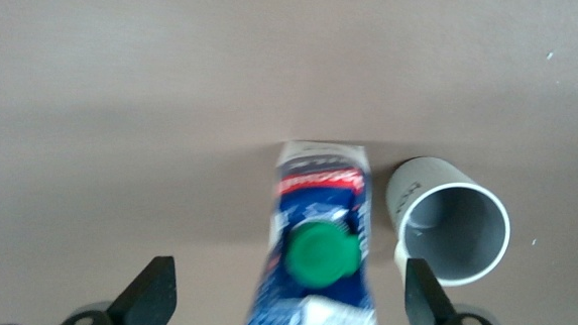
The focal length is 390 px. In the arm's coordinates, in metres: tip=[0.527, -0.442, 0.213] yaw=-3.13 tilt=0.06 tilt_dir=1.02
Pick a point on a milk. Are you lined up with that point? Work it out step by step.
Milk: pixel (318, 290)
Going straight down, the gripper lands at: (295, 250)
Offset right in the image: about 0.011 m
Offset up in the image: about -0.021 m
Image right, in the arm's axes = (cos(yaw), sin(yaw)) = (cos(-3.13), sin(-3.13)) = (-1.000, -0.012)
Image up, in the arm's axes = (-sin(yaw), cos(yaw)) = (0.012, -1.000)
Move = offset right * image right + offset up * image up = 0.011 * (-1.000, -0.012) + (-0.021) * (0.012, -1.000) = (-0.011, 0.021) m
New position = tip + move = (0.527, -0.442) + (-0.011, 0.021) = (0.516, -0.421) m
Distance to move = sqrt((-0.011)^2 + 0.021^2) = 0.024 m
Lined up (within 0.02 m)? 0.024 >= 0.02, so no
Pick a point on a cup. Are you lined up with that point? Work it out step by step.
Cup: pixel (451, 222)
Going straight down, the gripper lands at: (295, 250)
Offset right in the image: about 0.131 m
Offset up in the image: about -0.053 m (as if seen from straight overhead; perspective puts the point's pixel above the landing spot)
Image right, in the arm's axes = (cos(yaw), sin(yaw)) = (cos(-3.13), sin(-3.13)) = (-1.000, -0.012)
Image up, in the arm's axes = (-sin(yaw), cos(yaw)) = (0.012, -1.000)
Move = offset right * image right + offset up * image up = 0.131 * (-1.000, -0.012) + (-0.053) * (0.012, -1.000) = (-0.132, 0.051) m
New position = tip + move = (0.527, -0.442) + (-0.132, 0.051) = (0.395, -0.391) m
Distance to move = sqrt((-0.132)^2 + 0.051^2) = 0.142 m
Lined up (within 0.02 m)? 0.142 >= 0.02, so no
